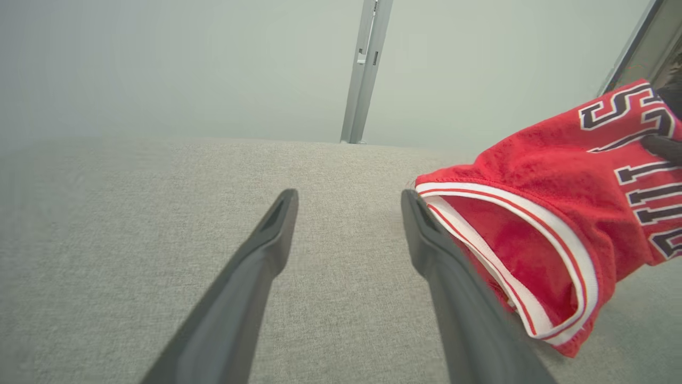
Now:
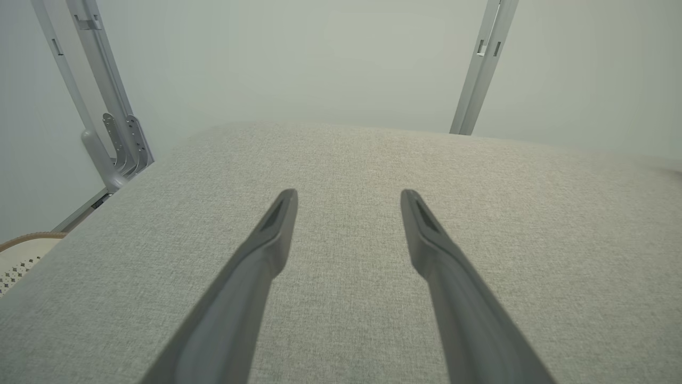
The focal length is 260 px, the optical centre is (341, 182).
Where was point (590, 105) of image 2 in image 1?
[457, 110]
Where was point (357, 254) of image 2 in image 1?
[175, 311]
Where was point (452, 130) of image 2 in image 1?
[342, 138]
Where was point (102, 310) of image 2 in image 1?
out of view
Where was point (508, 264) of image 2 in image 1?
[354, 291]
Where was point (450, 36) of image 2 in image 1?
[330, 44]
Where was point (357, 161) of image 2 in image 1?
[208, 184]
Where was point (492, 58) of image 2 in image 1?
[372, 67]
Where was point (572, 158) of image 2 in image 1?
[434, 163]
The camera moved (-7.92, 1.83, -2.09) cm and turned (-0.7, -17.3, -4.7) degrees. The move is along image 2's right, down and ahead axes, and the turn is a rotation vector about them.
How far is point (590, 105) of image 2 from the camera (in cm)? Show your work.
Same point in image 1: (457, 110)
Lens distortion: too large to triangulate
Depth ~ 72.1 cm
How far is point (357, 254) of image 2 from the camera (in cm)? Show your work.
Same point in image 1: (175, 311)
Lens distortion: small
Without the rotation = (175, 311) rotated by (0.7, 17.3, 4.7) degrees = (262, 281)
Disparity in x = 262 - 357 = -95 px
Pixels from centre = 262 - 341 = -79 px
Depth = (focal length * move right - pixels from centre * move ahead) / disparity = (260 * (-7.92) - (-79) * (-2.09)) / (-95) = (-2059.2 - 165.11) / (-95) = -2224.31 / (-95) = 23.4 cm
